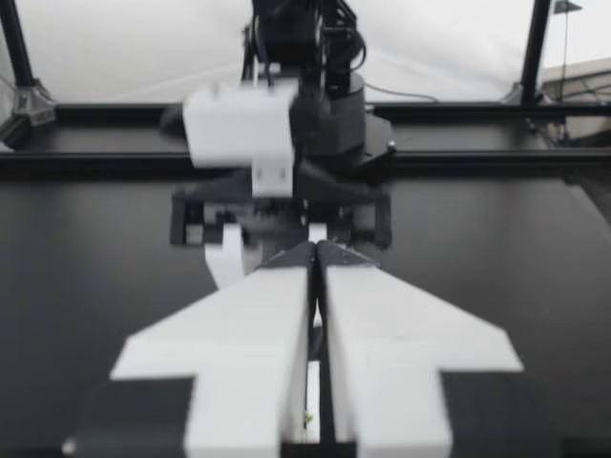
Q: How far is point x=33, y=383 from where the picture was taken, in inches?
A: 18.4 in
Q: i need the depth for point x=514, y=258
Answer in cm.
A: 59.9 cm
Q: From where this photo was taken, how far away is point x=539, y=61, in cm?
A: 89.0 cm
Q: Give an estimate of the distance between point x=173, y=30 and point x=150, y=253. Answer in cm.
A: 53.7 cm
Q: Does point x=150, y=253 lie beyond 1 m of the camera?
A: nope
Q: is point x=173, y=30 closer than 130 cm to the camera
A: yep
